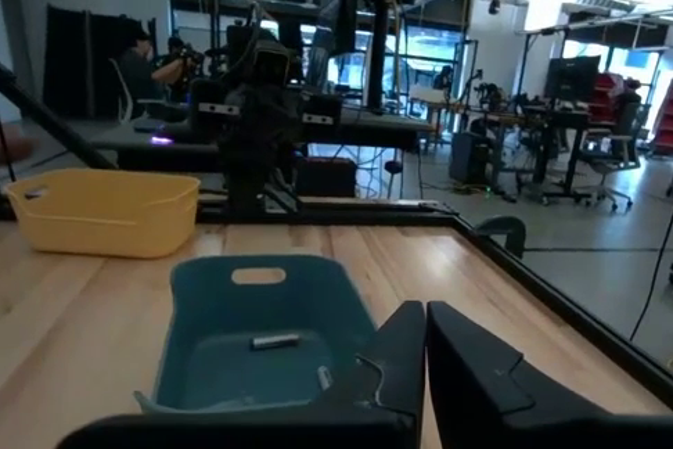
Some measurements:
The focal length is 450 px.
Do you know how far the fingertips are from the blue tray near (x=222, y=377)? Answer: 30.0 centimeters
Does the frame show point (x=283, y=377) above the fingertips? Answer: no
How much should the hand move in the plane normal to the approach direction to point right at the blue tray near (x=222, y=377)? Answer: left: 13.7 centimeters, then down: 17.3 centimeters
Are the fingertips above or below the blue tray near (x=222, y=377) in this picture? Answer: above
